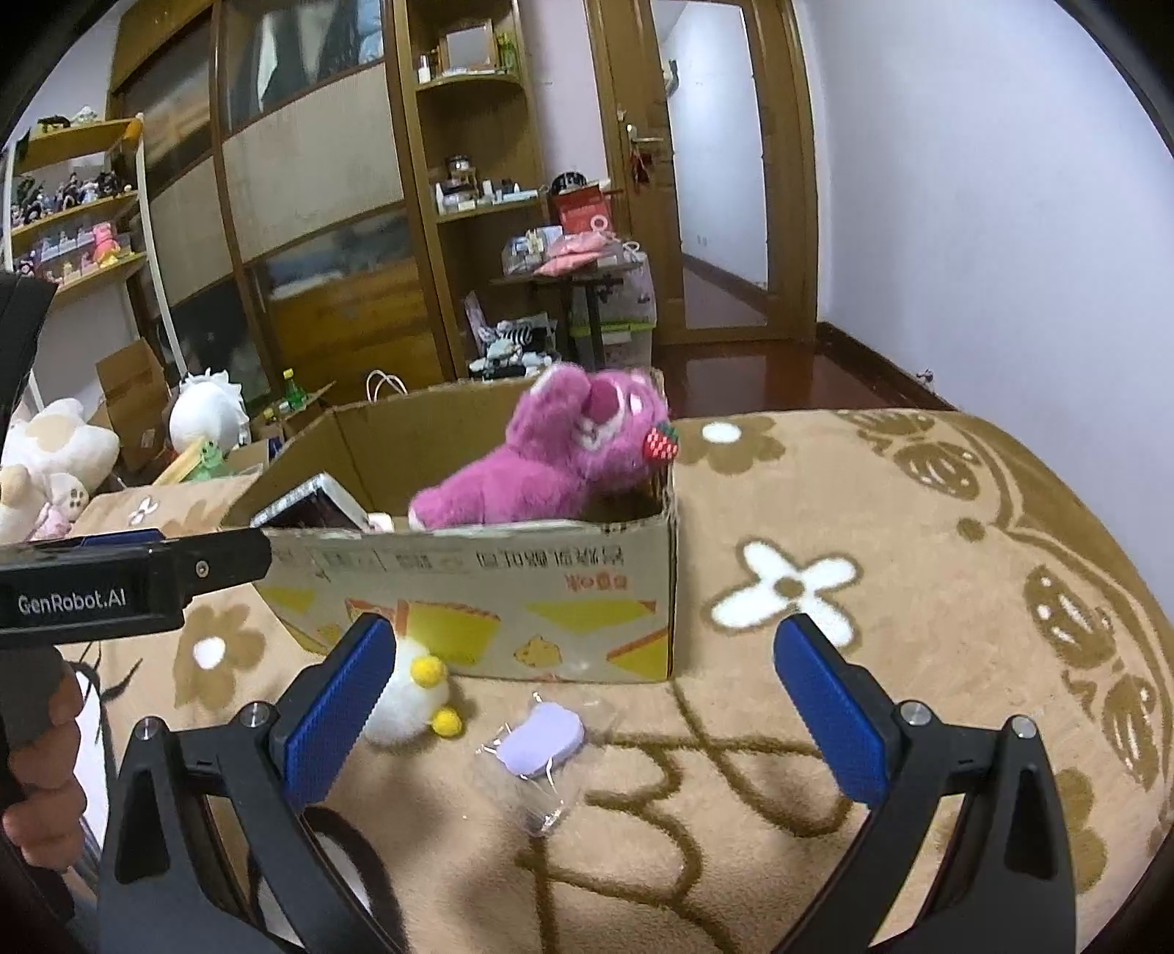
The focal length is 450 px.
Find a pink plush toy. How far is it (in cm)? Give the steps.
Position in the image: (580, 432)
Endpoints: (461, 526), (651, 383)
Size in the image = √((651 − 461)² + (526 − 383)²) = 238 px
Actual size ≈ 9.8 cm
Distance from the camera = focal length × actual size ÷ size in the image = 450 × 9.8 ÷ 238 = 18.5 cm
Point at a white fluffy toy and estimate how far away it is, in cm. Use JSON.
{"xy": [413, 704], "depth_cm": 18.7}
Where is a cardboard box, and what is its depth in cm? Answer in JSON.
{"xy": [544, 601], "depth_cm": 18.4}
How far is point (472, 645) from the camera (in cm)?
21.1
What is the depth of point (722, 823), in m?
0.148
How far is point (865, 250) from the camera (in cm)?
137.9
